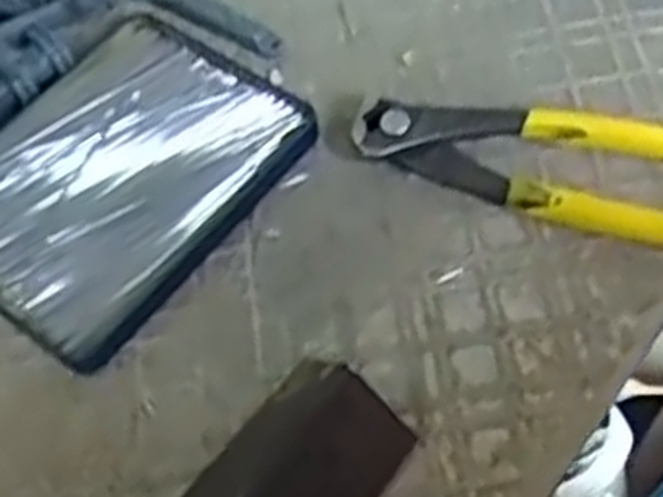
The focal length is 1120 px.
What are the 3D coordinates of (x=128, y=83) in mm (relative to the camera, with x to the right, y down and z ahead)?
(-79, -65, 443)

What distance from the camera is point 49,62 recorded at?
43.4 cm

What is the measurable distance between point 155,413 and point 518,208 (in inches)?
5.64

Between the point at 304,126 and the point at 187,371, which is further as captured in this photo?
the point at 304,126

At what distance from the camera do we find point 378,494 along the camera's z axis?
1.138 ft

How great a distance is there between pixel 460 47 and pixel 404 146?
61mm

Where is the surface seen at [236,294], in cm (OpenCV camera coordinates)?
(-3.3, 1.6, 39.2)

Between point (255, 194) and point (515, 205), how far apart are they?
0.311ft

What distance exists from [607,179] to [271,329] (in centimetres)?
13.4

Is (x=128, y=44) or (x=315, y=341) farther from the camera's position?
(x=128, y=44)

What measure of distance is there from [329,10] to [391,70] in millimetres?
42

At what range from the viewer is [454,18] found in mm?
450

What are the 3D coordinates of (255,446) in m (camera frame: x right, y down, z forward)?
(-0.023, 0.061, 0.352)

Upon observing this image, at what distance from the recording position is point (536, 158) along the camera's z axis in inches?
16.12

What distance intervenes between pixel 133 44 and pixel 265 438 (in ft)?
0.59

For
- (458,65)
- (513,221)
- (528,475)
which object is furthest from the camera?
(458,65)

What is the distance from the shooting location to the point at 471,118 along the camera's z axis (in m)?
0.41

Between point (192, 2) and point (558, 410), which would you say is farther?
point (192, 2)

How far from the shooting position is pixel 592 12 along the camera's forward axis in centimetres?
44.6

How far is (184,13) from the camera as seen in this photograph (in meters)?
0.46

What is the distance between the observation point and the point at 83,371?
381mm

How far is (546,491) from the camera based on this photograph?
346 mm

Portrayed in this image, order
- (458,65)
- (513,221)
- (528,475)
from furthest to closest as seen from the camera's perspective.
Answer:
1. (458,65)
2. (513,221)
3. (528,475)
